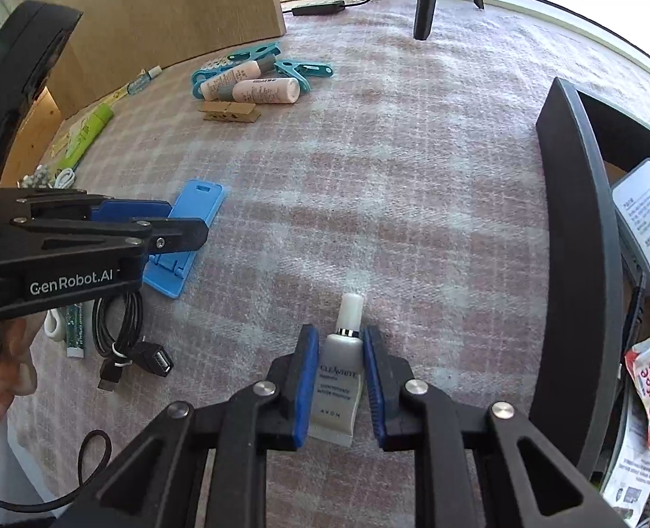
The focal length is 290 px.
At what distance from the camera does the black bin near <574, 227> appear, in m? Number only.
0.107
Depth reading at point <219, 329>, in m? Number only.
0.160
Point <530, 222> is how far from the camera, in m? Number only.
0.139
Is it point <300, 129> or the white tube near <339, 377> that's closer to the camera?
white tube near <339, 377>
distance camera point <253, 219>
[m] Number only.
0.179
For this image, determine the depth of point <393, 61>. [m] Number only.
0.209
